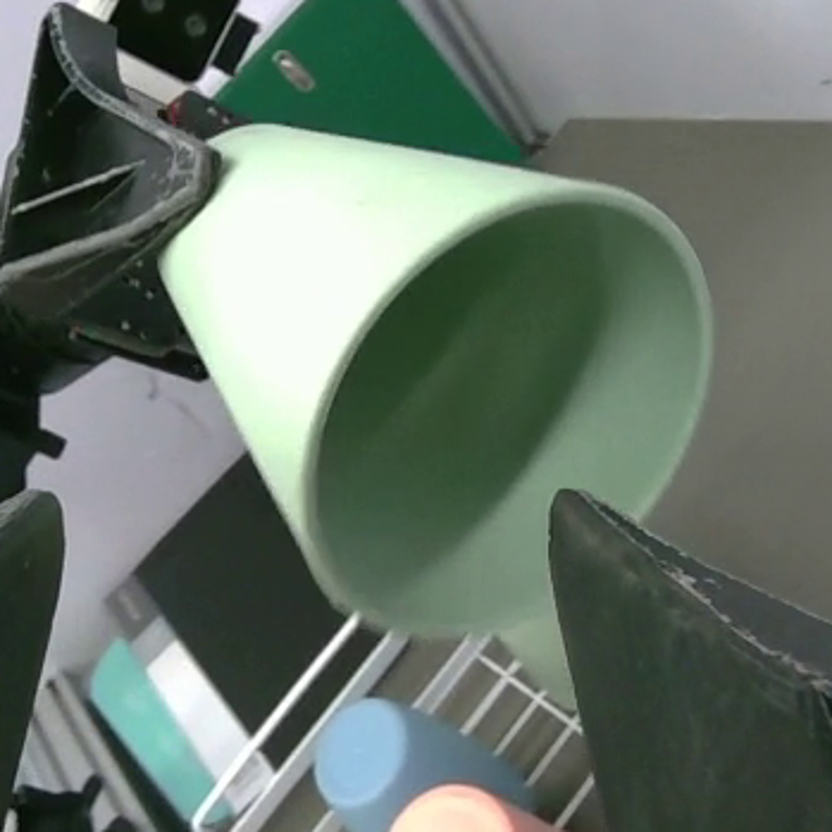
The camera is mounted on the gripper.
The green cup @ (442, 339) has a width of 0.08 m.
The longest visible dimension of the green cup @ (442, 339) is 0.12 m.
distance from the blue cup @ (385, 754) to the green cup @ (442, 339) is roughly 0.27 m
